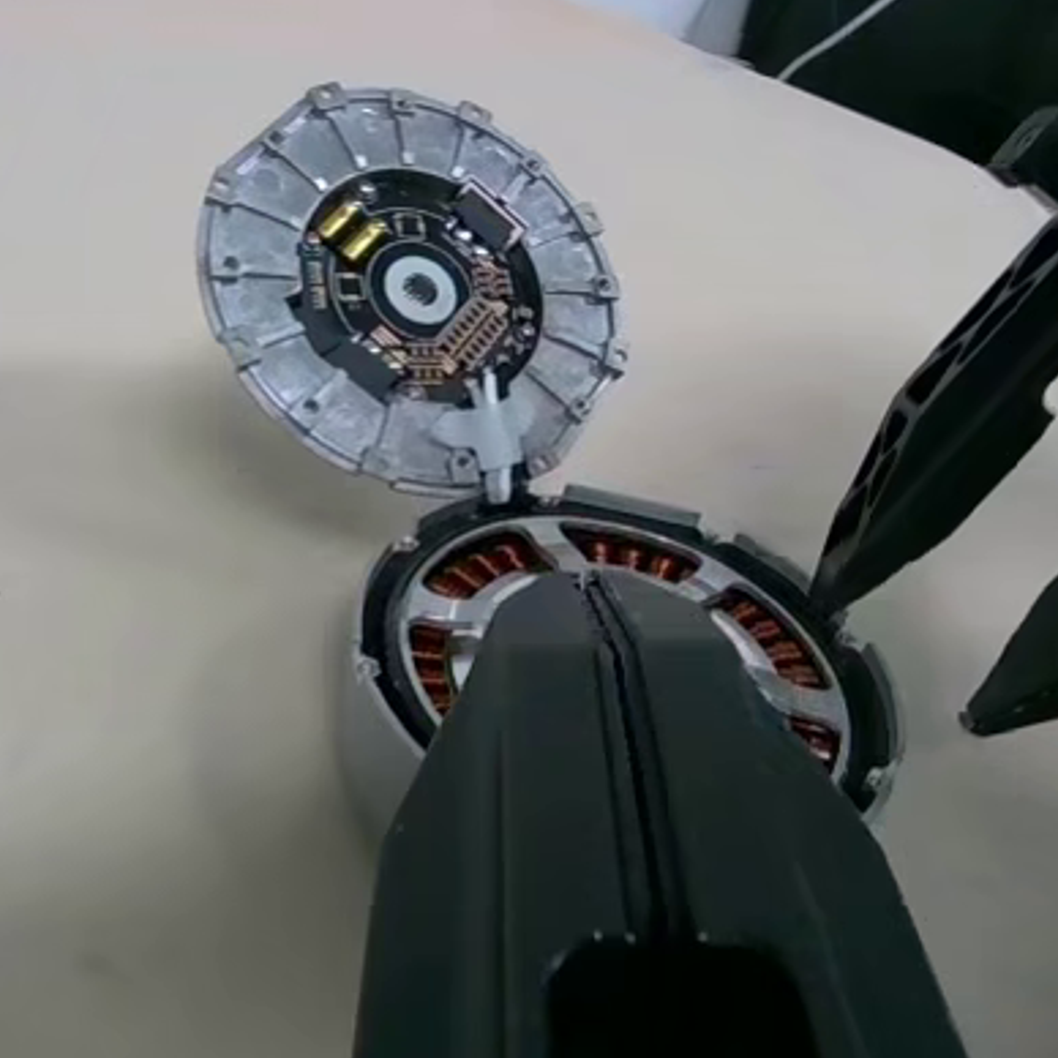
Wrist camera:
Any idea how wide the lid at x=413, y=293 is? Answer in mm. 80mm
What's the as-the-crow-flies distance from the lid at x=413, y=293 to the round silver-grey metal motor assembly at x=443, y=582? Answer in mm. 64mm
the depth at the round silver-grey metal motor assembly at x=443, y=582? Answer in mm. 170mm
